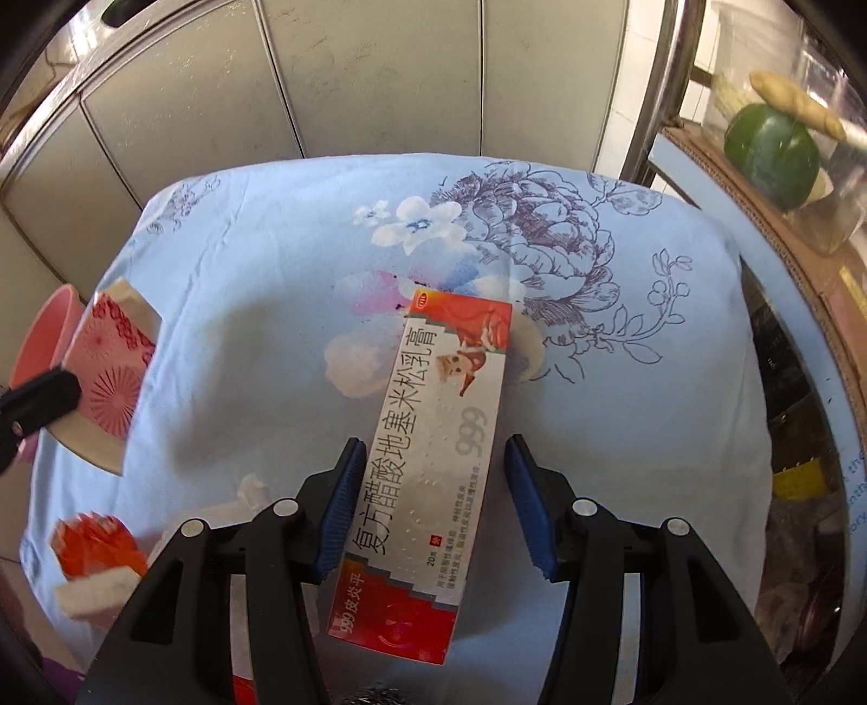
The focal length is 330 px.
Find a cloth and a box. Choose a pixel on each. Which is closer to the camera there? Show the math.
Cloth: pixel (281, 275), depth ≈ 17.3 cm
Box: pixel (401, 578), depth ≈ 8.6 cm
Comparison: 8.6 < 17.3
Closer to the camera: box
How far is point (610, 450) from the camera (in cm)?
12.1
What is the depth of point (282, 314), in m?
0.161
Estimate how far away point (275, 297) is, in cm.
16.6
